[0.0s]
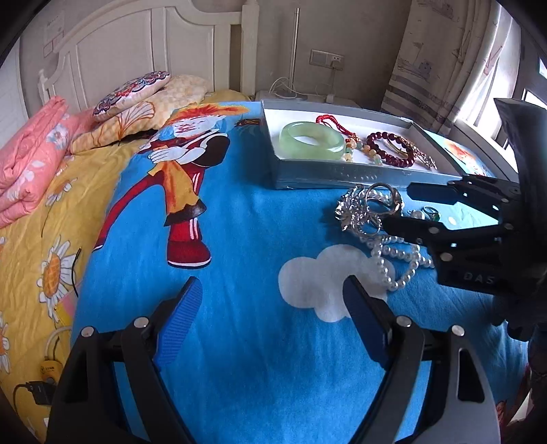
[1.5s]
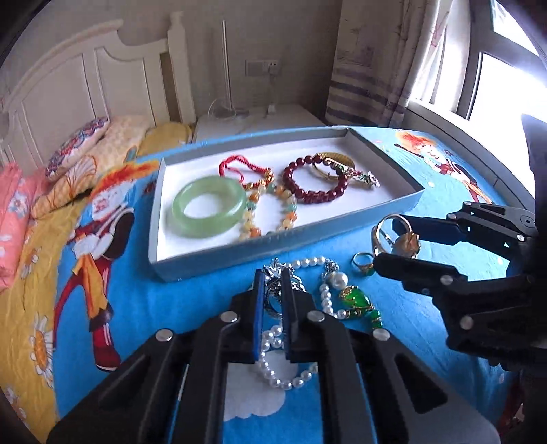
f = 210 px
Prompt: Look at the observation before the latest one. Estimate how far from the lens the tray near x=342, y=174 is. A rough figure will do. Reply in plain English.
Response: Close to 18 cm.

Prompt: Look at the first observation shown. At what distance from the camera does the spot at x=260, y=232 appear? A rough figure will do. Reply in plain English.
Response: About 16 cm from the camera.

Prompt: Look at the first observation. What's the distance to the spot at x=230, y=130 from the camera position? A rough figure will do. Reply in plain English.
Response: Its depth is about 26 cm.

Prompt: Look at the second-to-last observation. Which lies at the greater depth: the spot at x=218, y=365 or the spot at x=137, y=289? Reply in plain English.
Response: I think the spot at x=137, y=289.

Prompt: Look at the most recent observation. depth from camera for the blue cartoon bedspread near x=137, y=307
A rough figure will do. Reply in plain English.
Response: Its depth is about 14 cm.

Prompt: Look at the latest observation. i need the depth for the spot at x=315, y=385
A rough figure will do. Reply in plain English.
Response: It's 11 cm away.

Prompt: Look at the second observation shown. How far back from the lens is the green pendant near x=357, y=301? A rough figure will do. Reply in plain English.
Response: 14 cm, roughly.

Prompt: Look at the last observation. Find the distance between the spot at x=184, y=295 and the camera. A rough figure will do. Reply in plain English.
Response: I'd estimate 15 cm.

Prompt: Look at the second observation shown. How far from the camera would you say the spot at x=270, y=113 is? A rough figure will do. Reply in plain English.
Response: The spot at x=270, y=113 sits about 82 cm away.

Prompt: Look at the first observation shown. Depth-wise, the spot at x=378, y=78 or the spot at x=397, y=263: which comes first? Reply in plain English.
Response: That's the spot at x=397, y=263.

